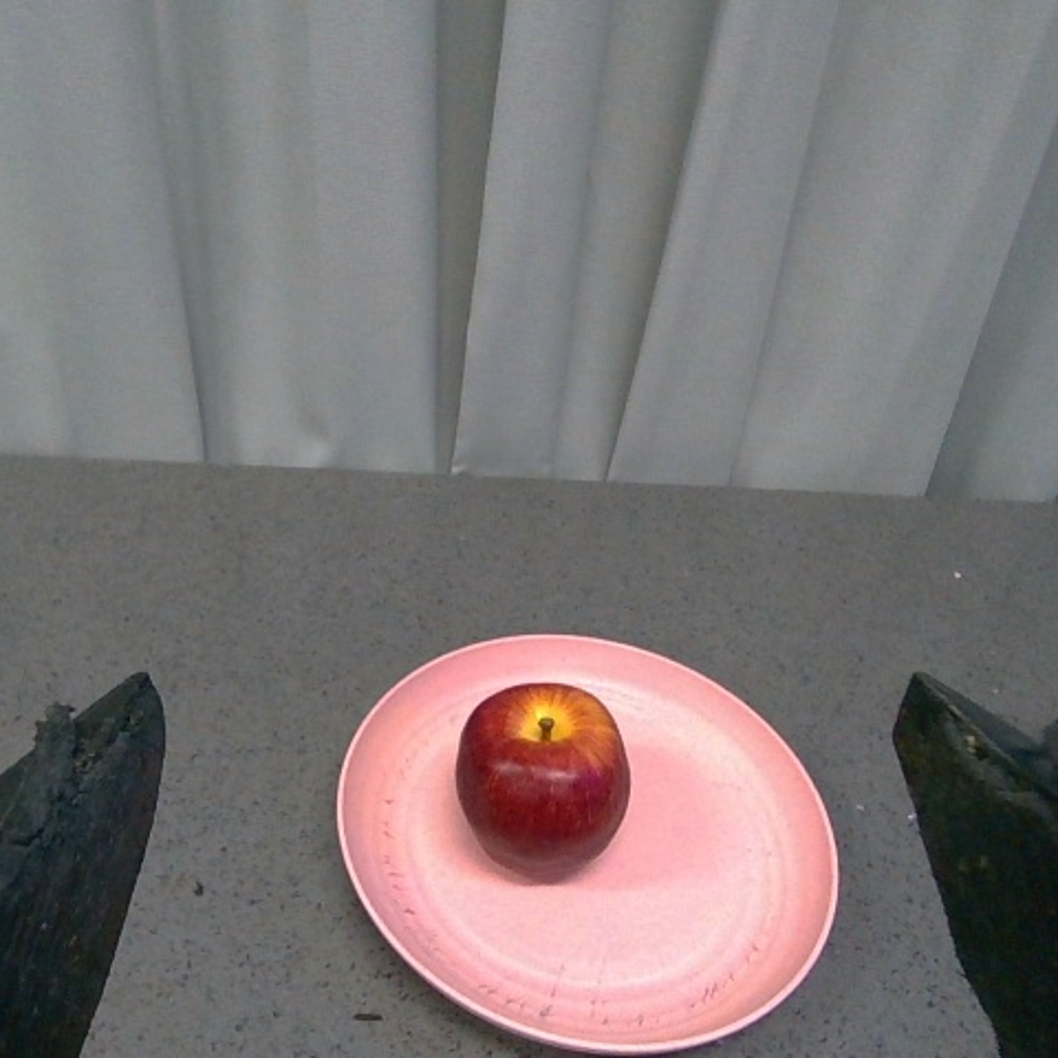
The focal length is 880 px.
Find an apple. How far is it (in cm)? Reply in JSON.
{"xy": [543, 776], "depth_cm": 36.3}
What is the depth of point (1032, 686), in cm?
53.8
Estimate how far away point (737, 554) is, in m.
0.65
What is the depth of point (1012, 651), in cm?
56.7
